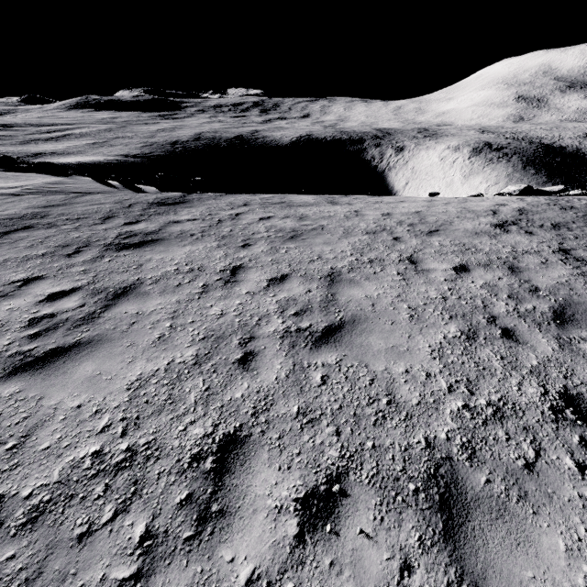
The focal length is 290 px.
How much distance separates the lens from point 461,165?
226 feet

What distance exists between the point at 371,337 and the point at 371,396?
3.78ft

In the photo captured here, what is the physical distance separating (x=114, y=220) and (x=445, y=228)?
33.6 feet

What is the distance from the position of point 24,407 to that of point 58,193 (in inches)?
541

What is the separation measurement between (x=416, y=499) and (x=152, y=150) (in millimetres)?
91833

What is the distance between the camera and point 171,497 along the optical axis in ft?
8.77

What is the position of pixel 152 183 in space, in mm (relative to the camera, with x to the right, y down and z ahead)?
(-8207, -6389, 17109)

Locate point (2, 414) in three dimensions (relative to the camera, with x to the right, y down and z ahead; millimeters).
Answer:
(-3358, 1391, 3385)

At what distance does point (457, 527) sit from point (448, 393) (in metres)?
1.49

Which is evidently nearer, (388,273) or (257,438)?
(257,438)

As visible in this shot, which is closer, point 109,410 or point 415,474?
point 415,474

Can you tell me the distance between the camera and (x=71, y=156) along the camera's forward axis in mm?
67562

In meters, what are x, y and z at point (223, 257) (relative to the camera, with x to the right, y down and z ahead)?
(-1.67, -0.86, 7.00)

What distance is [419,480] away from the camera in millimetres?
2812

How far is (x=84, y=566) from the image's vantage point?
2268mm

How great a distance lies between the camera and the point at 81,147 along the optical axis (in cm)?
7906

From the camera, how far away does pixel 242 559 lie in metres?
2.31

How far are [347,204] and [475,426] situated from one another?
9.92 m

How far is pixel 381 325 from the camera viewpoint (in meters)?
4.83

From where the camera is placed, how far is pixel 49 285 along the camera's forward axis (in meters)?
5.83

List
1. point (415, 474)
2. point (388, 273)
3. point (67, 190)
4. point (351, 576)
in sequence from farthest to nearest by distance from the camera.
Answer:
point (67, 190), point (388, 273), point (415, 474), point (351, 576)

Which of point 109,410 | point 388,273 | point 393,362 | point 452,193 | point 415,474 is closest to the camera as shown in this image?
point 415,474

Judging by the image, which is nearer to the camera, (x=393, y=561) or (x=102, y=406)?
(x=393, y=561)
